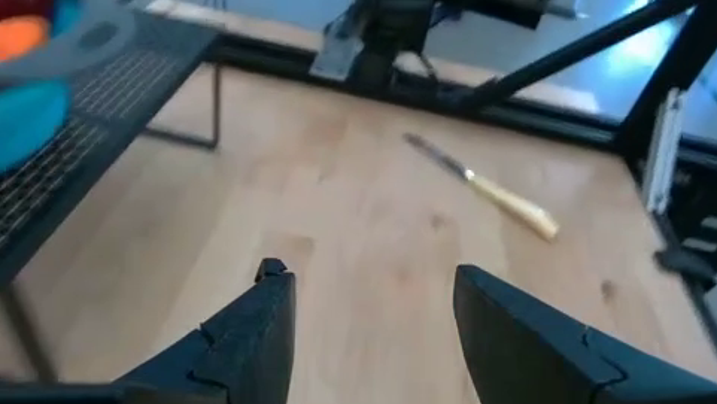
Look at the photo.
Query: Please report the distance between the lens and the spot at pixel 255,354. Reply in plain English.
Result: From the lens, the spot at pixel 255,354 is about 6.9 centimeters away.
Query: Guess how far the spot at pixel 175,115 is from the lens. Reply in plain English.
Result: The camera is separated from the spot at pixel 175,115 by 55.5 centimeters.
Query: What's the distance to the spot at pixel 607,352 from the camera position? Reply in plain English.
Result: From where the picture was taken, the spot at pixel 607,352 is about 6.8 centimeters away.
Query: Where along the depth axis is the spot at pixel 681,230, counting from the camera? Reply in plain English.
Result: The camera is separated from the spot at pixel 681,230 by 72.1 centimeters.
Query: Who is nearer to the camera, the spot at pixel 175,272 or the spot at pixel 258,3? Reply in plain English.
Result: Between the spot at pixel 175,272 and the spot at pixel 258,3, the lens is nearest to the spot at pixel 175,272.
